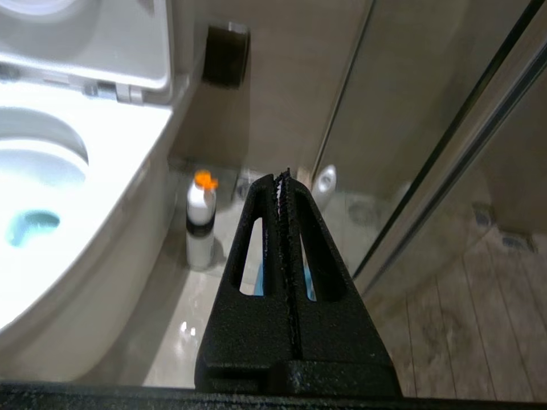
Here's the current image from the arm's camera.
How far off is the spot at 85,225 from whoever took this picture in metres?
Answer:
0.409
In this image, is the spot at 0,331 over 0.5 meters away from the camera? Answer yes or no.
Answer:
No
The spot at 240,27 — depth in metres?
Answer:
0.770
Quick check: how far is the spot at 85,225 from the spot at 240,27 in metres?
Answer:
0.557
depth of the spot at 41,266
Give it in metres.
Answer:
0.365
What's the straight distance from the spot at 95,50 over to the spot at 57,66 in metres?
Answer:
0.071
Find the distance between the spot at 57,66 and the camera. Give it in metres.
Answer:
0.517
